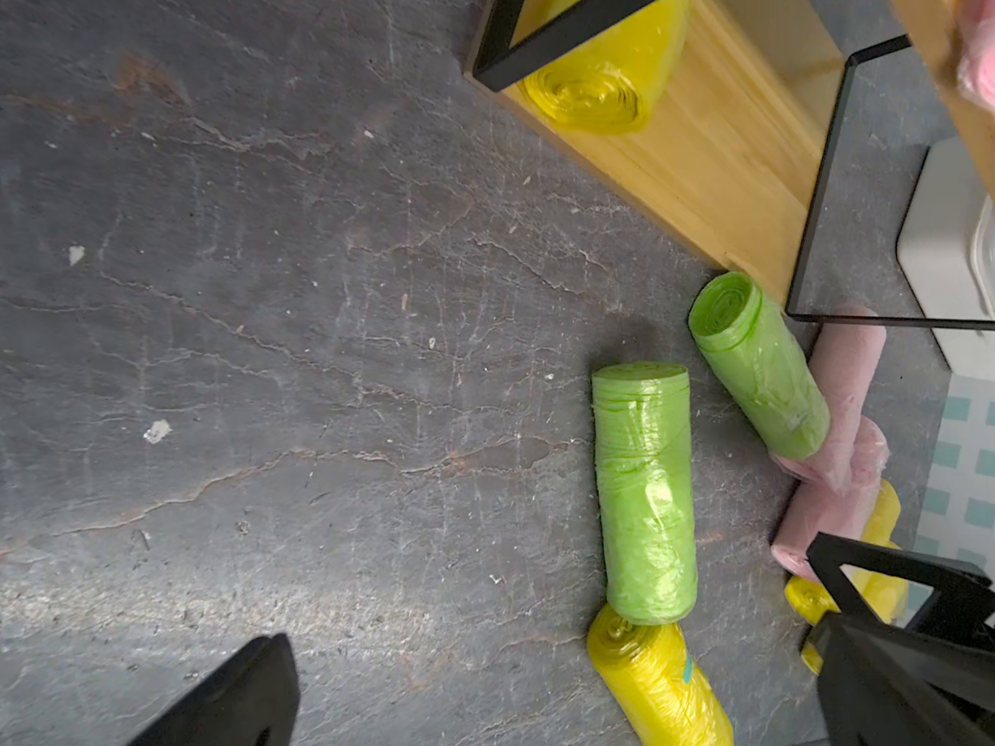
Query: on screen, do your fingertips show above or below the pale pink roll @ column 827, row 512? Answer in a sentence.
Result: The fingertips appear below the pale pink roll @ column 827, row 512 in the photo.
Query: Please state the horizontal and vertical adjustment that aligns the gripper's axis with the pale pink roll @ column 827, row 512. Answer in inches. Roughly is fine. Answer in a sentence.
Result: To center the pale pink roll @ column 827, row 512 on the tool axis, the gripper moves 9 inches right and 8 inches down.
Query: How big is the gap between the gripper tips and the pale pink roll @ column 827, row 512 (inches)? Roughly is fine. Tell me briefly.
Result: About 16 inches from the pale pink roll @ column 827, row 512.
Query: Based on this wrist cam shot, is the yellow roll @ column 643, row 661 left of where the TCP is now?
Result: no
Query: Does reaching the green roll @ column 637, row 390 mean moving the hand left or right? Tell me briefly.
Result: Right, judging by the image.
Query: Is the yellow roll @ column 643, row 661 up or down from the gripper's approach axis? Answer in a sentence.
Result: In the gripper's own frame, the vertical direction toward the yellow roll @ column 643, row 661 is down.
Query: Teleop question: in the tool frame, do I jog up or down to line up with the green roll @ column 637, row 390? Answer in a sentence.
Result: For pointing at the green roll @ column 637, row 390, the required vertical shift in the gripper's own frame is down.
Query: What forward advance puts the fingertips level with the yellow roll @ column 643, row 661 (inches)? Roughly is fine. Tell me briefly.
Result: Roughly 5 inches ahead of the tips.
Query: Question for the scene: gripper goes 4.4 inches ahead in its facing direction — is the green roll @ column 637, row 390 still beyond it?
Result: yes
